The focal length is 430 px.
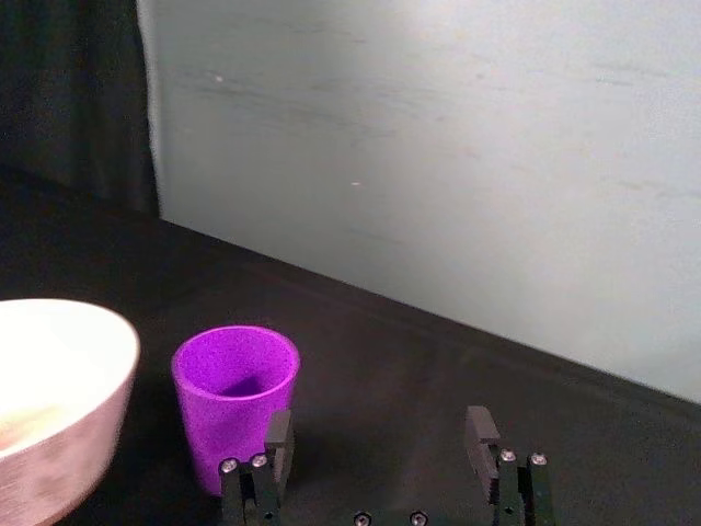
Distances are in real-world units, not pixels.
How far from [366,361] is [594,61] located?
510 millimetres

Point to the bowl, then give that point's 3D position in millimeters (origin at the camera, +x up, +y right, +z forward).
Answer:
(55, 374), at (-71, -188, 273)

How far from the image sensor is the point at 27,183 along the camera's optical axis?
0.663 meters

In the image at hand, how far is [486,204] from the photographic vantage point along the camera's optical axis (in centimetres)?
69.2

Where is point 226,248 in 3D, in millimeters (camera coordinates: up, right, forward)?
(19, -156, 544)

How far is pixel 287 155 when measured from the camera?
818 millimetres

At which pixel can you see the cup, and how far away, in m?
(232, 384), 0.268 m

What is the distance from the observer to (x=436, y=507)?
26.7 centimetres

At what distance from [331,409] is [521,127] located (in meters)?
0.512

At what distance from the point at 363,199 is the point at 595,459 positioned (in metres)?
0.552

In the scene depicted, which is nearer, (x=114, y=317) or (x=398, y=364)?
(x=114, y=317)

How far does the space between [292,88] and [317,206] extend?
0.217 meters

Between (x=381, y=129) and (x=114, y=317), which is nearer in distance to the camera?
(x=114, y=317)

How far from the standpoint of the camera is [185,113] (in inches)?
35.09

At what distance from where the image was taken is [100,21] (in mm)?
787

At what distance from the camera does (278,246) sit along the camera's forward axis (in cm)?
89.9

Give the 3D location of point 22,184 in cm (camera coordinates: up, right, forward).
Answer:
(12.1, -50.1, 65.4)

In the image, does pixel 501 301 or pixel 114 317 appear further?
pixel 501 301

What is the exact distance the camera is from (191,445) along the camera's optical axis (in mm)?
240
